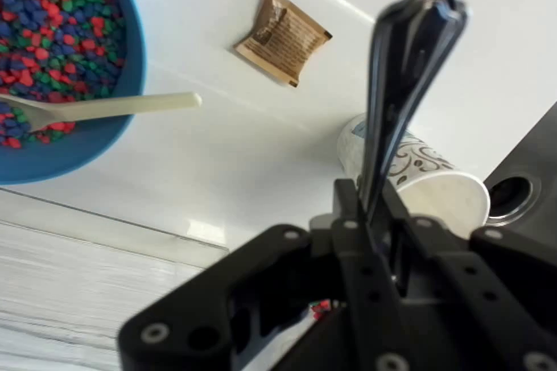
Question: how wide would u say the brown packet is
No need to be exact.
Answer: About 5 cm.

Question: which of the brown packet and the pale spoon does the camera see from farther away
Answer: The brown packet.

